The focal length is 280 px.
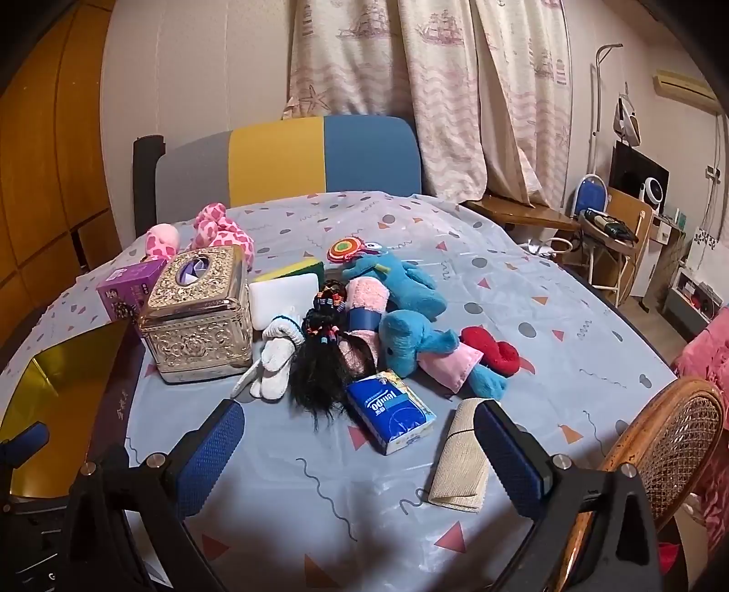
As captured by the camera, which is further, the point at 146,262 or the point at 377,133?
the point at 377,133

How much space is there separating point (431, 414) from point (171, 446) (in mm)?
253

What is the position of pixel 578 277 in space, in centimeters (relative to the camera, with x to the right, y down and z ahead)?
(53.7, -10.0, 52.3)

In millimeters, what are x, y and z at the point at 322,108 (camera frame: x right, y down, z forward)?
(-156, -912, 959)

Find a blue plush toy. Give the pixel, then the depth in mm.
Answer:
[405, 319], 271 mm

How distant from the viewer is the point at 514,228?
0.979 m

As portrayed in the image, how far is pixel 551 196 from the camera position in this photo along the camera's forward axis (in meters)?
1.122

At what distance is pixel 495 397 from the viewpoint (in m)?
0.246

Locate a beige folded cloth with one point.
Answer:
(460,465)

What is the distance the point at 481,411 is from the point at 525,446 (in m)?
0.029

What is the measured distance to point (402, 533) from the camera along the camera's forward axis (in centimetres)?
16.2

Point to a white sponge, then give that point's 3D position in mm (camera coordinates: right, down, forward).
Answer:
[282, 298], at (-92, -24, 332)

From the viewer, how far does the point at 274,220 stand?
0.750 metres

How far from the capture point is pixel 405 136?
916 mm

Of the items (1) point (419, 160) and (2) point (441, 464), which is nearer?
(2) point (441, 464)

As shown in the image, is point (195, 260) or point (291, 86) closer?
point (195, 260)

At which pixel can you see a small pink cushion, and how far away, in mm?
[449,367], 261 mm

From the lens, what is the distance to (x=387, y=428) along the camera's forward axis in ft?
0.714

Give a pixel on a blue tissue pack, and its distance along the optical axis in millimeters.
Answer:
(392,417), 226 millimeters

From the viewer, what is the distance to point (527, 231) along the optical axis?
3.165 feet

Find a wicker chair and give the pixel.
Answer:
(674,437)

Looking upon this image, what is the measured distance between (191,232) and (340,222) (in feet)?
1.499

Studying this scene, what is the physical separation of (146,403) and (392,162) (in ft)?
3.470
